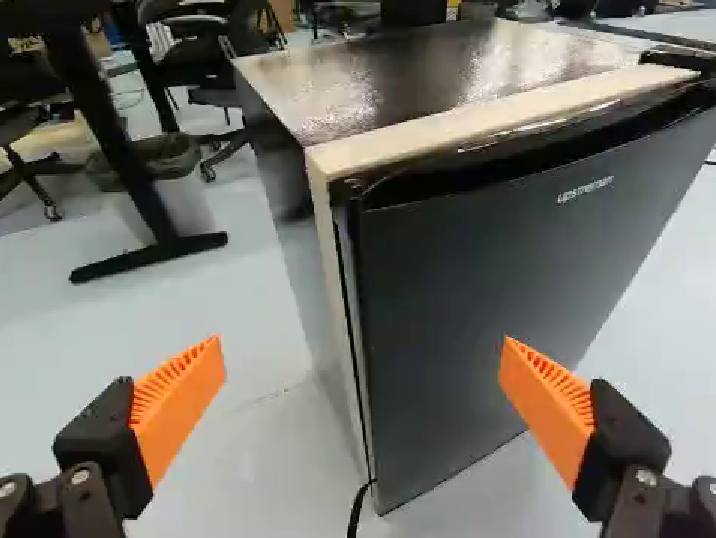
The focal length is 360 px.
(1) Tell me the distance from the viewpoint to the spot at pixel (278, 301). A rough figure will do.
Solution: 119cm
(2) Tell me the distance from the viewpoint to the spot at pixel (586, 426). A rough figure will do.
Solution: 12cm
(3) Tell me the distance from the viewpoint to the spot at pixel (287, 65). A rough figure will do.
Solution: 45cm
